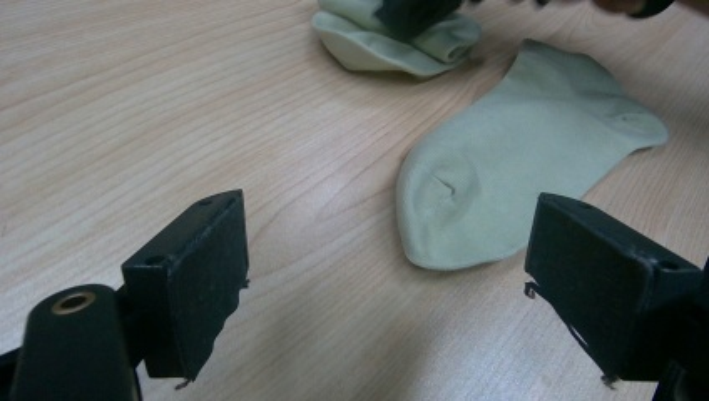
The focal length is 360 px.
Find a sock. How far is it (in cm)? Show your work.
Position in the image: (348, 27)
Edge pixels: (315, 29), (470, 47)
Span in the image = sqrt((470 - 315)^2 + (47 - 29)^2) = 156 px
Physical span: about 8.9 cm
Depth = focal length * physical span / span in the image = 360 * 8.9 / 156 = 20.5 cm
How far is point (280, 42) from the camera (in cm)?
20.2
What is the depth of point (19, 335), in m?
0.092
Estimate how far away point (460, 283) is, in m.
0.136
